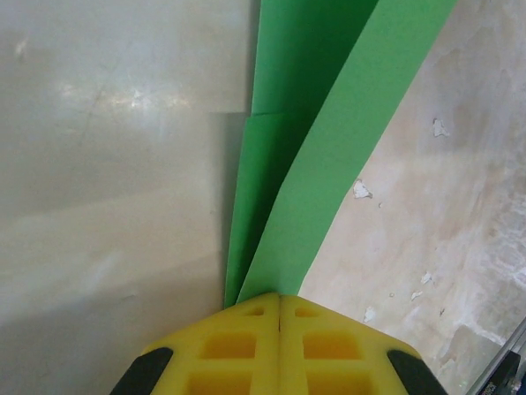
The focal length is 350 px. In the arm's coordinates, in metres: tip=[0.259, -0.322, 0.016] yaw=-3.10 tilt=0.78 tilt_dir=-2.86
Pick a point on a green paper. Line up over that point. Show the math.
Green paper: pixel (415, 5)
Spot straight below the gripper: (272, 308)
Offset right in the image ≈ 0.025 m
Offset up in the image ≈ 0.076 m
Image right, in the arm's axes = (cos(yaw), sin(yaw)) = (cos(-3.10), sin(-3.10)) = (-0.999, -0.042)
Image up, in the arm's axes = (-sin(yaw), cos(yaw)) = (0.042, -0.999)
Move = offset right × image right + offset up × image up = 0.025 × (-0.999, -0.042) + 0.076 × (0.042, -0.999) = (-0.022, -0.077) m
Goal = tip + move = (0.259, -0.322) + (-0.022, -0.077) = (0.237, -0.399) m
Length of the move = √((-0.022)² + (-0.077)²) = 0.080 m
Already lined up (within 0.02 m)? 0.080 ≥ 0.02, so no
